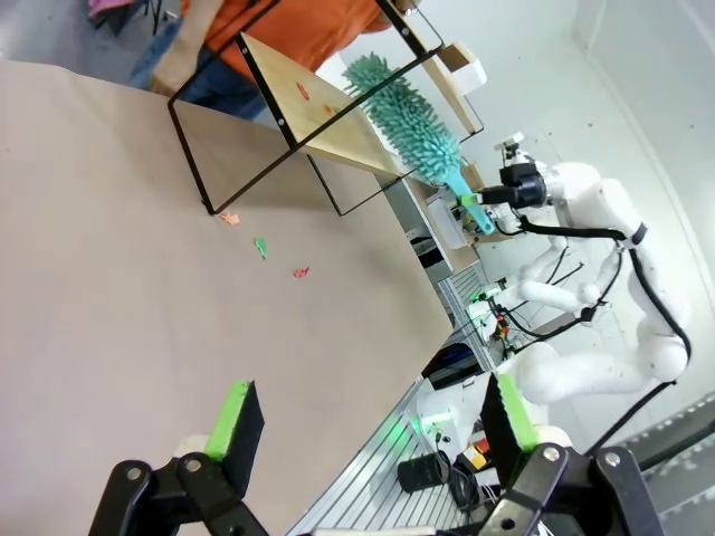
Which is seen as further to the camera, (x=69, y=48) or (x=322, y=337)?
(x=69, y=48)

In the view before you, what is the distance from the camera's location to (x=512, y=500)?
7.8 centimetres

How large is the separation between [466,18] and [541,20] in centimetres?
79.9

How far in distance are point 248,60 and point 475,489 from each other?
119.0 cm

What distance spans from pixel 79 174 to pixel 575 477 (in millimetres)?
468

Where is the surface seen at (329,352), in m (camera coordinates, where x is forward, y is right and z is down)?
(0.589, -0.054, 0.095)

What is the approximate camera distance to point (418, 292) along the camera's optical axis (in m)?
1.093

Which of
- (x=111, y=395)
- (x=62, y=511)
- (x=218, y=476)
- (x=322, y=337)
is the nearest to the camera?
(x=218, y=476)

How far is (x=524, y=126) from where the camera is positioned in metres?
3.398

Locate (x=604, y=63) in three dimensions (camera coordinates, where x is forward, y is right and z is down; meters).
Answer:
(2.776, 2.150, -2.025)

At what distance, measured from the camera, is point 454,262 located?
2.198 meters

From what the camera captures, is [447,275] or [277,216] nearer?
[277,216]

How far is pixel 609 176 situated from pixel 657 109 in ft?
2.697

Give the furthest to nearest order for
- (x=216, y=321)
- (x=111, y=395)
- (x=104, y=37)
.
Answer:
1. (x=104, y=37)
2. (x=216, y=321)
3. (x=111, y=395)

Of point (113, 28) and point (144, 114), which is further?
point (113, 28)

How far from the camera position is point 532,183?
2.350 feet

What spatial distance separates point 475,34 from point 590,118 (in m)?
1.319

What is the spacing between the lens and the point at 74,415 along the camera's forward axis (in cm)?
23.7

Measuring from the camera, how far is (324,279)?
0.685m

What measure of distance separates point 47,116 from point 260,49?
29.6 cm

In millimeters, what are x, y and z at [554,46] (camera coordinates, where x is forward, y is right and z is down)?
(3132, 1839, -2356)

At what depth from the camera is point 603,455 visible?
0.085 m

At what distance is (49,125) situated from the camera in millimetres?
318
